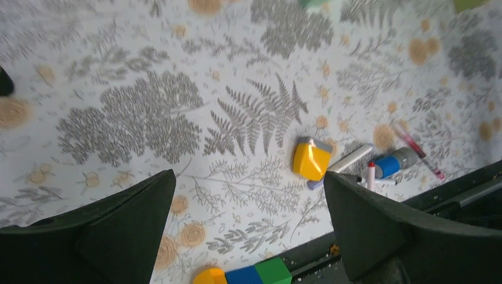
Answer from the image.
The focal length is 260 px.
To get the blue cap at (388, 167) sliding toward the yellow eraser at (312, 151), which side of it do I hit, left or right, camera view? Right.
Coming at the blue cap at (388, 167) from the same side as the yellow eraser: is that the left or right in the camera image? Left.
